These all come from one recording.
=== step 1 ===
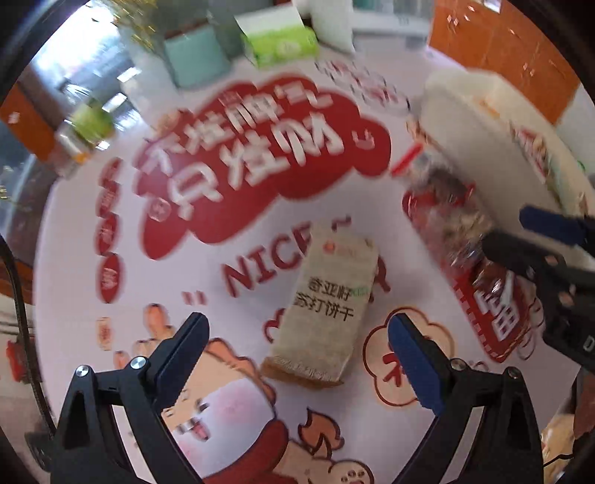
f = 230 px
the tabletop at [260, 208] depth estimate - 217 mm
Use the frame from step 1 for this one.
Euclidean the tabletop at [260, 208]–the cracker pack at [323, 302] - 108 mm
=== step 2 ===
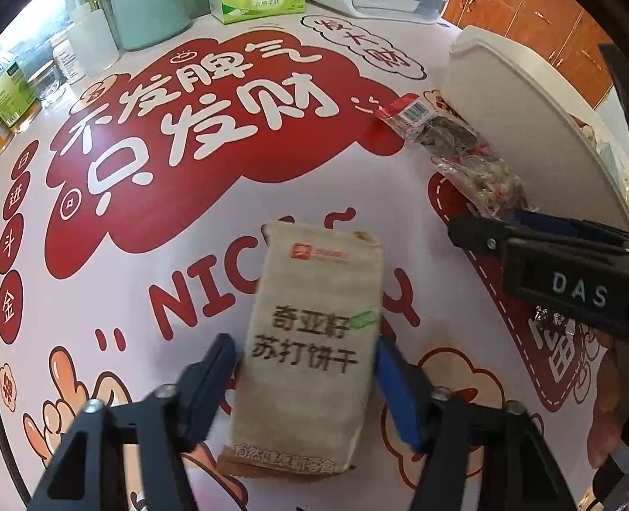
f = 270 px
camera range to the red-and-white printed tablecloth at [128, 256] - 132 mm
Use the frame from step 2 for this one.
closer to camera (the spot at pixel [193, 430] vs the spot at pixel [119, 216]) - The spot at pixel [193, 430]
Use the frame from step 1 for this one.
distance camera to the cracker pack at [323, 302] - 168 mm
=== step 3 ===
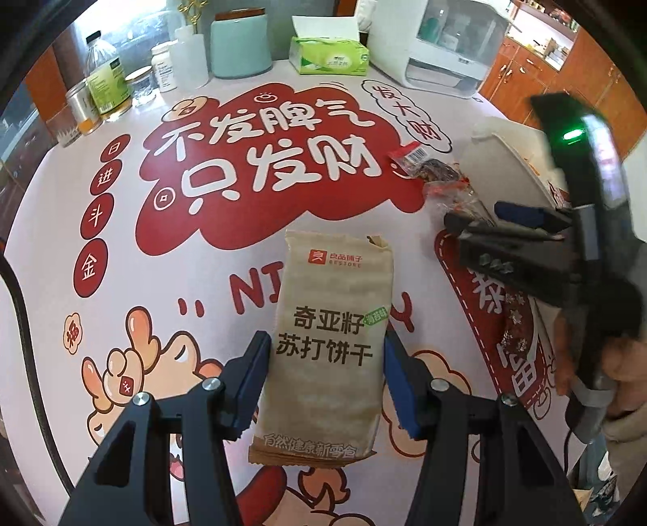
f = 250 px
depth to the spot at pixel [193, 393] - 69 mm
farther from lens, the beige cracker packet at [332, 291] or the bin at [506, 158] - The bin
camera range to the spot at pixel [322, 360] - 110 mm
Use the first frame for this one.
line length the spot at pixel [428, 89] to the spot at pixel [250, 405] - 366 mm
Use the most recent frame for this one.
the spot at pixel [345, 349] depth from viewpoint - 112 mm
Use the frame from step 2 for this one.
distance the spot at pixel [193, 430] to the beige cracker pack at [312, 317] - 69 mm
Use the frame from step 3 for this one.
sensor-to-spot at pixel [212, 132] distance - 249 mm
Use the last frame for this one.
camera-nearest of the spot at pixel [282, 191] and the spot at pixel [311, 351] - The spot at pixel [311, 351]
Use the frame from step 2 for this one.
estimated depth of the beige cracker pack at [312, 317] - 115 mm
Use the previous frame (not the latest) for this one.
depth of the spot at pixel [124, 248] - 133 mm
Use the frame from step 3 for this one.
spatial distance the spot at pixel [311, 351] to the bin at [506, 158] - 261 mm
